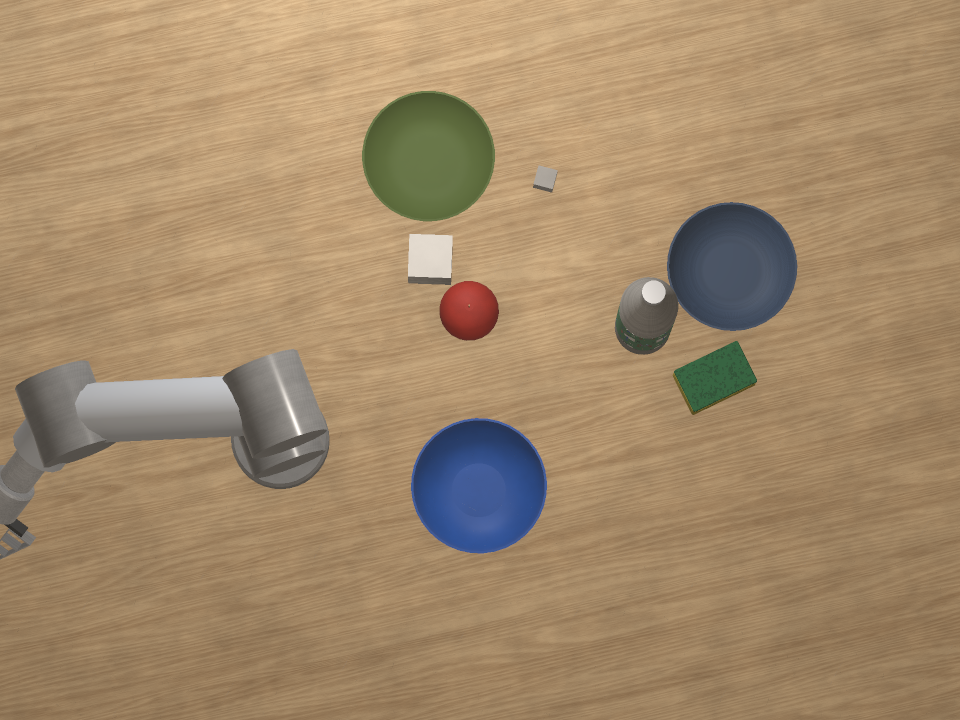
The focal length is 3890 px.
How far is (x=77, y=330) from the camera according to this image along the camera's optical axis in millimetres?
5259

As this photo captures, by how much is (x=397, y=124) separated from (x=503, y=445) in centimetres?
46.3

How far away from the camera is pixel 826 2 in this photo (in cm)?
532.9

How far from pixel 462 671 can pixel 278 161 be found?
0.737 metres

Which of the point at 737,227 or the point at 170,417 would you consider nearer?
the point at 170,417

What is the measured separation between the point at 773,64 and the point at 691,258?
294 millimetres

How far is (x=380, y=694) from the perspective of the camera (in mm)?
5193

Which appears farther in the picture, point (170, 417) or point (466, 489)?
point (466, 489)

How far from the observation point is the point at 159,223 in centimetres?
528.1

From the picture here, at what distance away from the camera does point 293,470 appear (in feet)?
17.058

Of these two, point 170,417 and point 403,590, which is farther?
point 403,590

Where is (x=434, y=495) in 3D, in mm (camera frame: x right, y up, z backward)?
(-61, -182, -5218)

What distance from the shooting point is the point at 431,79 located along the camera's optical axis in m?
5.311

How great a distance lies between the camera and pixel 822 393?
17.234ft

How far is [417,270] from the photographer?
5215mm

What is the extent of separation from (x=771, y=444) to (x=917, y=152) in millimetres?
450

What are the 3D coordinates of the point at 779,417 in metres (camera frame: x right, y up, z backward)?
(0.404, -0.078, -5.248)
